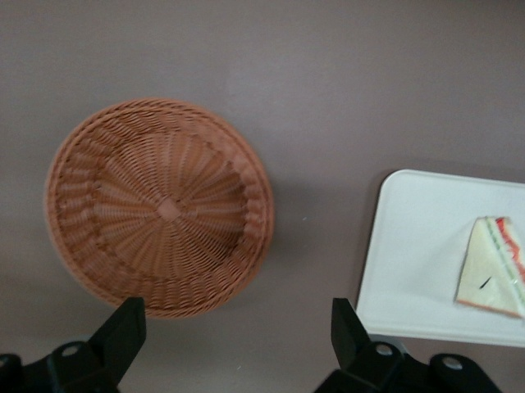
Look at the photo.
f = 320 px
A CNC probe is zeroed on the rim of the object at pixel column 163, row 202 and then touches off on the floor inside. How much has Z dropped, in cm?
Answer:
4.7 cm
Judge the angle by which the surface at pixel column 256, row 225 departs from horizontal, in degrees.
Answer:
57°
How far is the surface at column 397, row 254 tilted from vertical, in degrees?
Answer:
89°
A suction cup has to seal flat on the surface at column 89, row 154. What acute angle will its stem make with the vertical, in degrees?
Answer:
55°
